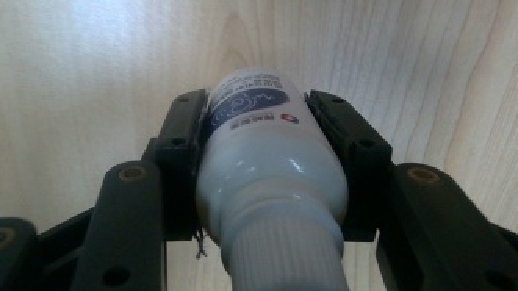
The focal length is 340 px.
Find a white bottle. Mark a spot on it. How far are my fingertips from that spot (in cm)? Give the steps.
Where the fingertips would meet: pixel (250, 124), depth ≈ 11.2 cm
White bottle: pixel (271, 185), depth ≈ 6.6 cm
Ahead = object depth − fingertip depth = 6.6 − 11.2 = -4.6 cm
Right of the fingertips ≈ 0.0 cm
Down from the fingertips ≈ 0.9 cm
Distance = √(ahead² + right² + down²) = √((-4.6)² + 0.0² + 0.9²) = 4.7 cm
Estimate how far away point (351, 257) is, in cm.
20.2
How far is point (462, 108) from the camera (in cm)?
16.5
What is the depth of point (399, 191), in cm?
6.7
